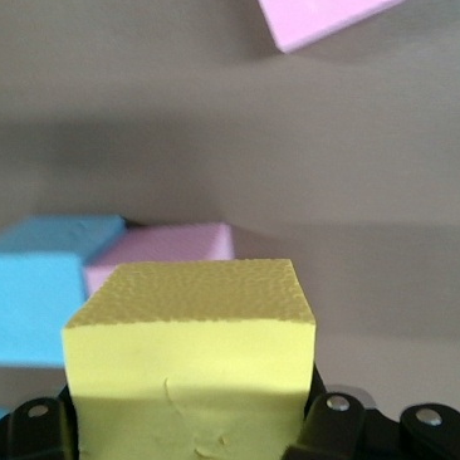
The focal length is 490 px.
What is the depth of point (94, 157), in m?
0.275
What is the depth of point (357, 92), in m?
0.246
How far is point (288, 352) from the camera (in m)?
0.115
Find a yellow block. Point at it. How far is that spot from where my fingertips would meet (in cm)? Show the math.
Where the fingertips would meet: at (201, 358), depth ≈ 16.4 cm
Yellow block: at (189, 356), depth ≈ 11.4 cm
Ahead = object depth - fingertip depth = 11.4 - 16.4 = -5.0 cm
Right of the fingertips ≈ 0.0 cm
Down from the fingertips ≈ -1.9 cm
Distance = sqrt(ahead^2 + right^2 + down^2) = sqrt((-5.0)^2 + 0.0^2 + (-1.9)^2) = 5.3 cm
